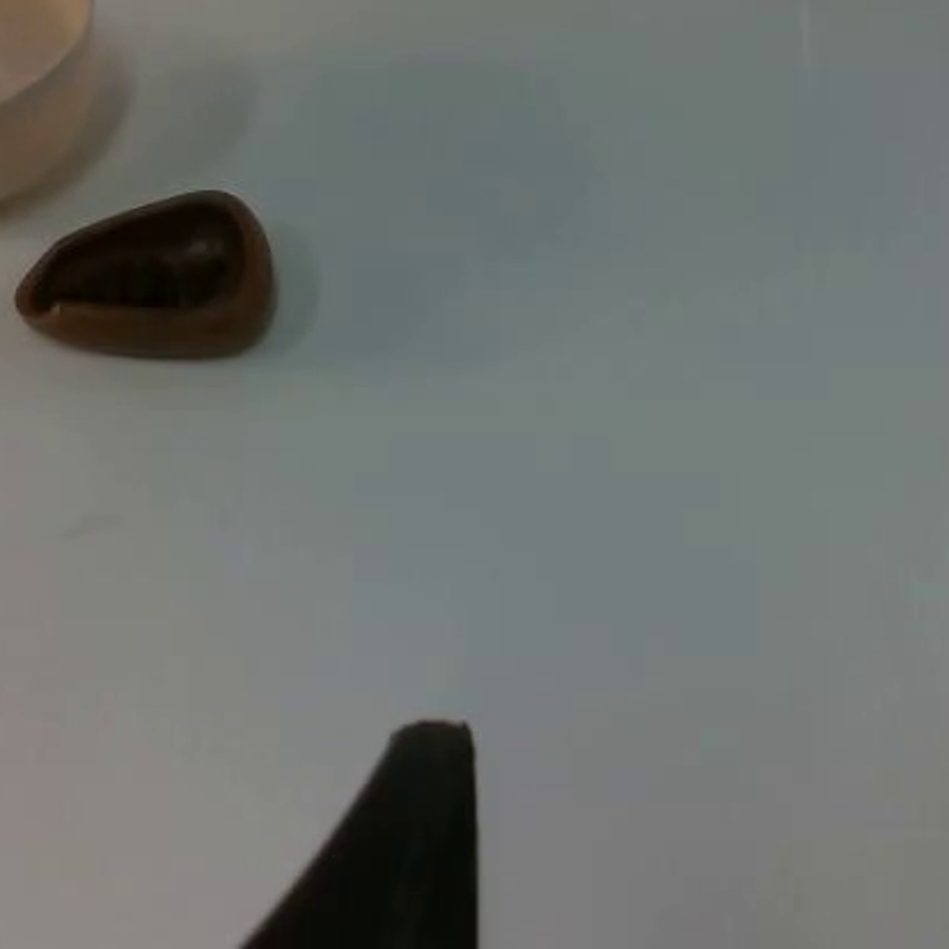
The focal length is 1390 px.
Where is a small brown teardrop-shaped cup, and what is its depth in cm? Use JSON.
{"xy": [166, 278], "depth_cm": 53.4}
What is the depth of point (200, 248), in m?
0.536
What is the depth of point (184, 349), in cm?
52.3
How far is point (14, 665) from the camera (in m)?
0.448
